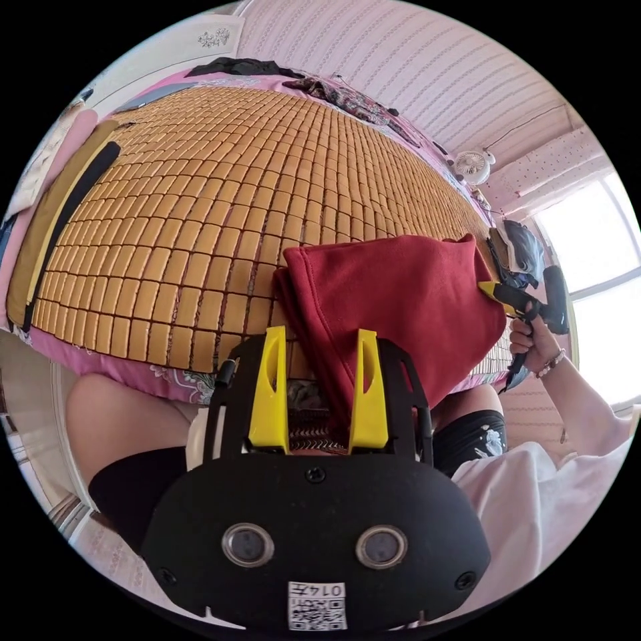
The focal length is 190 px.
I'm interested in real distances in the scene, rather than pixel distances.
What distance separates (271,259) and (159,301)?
0.442 feet

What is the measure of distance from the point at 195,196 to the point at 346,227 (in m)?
0.223

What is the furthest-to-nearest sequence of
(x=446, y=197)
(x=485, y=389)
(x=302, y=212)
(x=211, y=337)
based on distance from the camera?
(x=446, y=197)
(x=485, y=389)
(x=302, y=212)
(x=211, y=337)

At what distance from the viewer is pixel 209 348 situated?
6.54 inches

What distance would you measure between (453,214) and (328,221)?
60.3cm

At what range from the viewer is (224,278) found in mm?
182

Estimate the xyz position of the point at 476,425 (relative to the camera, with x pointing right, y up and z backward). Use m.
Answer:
(0.351, -0.228, -0.309)

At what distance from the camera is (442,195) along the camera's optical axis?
1.742ft

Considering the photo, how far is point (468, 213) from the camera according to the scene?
2.128 feet

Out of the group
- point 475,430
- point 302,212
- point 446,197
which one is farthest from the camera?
point 446,197

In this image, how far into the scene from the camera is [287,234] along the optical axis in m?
0.220

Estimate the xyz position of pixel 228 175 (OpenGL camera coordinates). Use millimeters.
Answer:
(-140, 221, -200)

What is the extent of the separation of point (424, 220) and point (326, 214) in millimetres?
320

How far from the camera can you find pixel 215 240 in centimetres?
18.4

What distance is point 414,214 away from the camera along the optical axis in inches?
15.09

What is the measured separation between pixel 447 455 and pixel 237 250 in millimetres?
501

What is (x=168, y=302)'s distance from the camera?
15.5cm

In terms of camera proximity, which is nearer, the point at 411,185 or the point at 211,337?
the point at 211,337

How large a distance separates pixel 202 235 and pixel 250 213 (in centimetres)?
6.7

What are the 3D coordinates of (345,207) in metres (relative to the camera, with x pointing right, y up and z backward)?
(0.036, 0.196, -0.273)

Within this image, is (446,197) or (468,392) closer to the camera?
(468,392)

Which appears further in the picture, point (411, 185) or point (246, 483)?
point (411, 185)

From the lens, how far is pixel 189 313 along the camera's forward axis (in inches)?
6.43
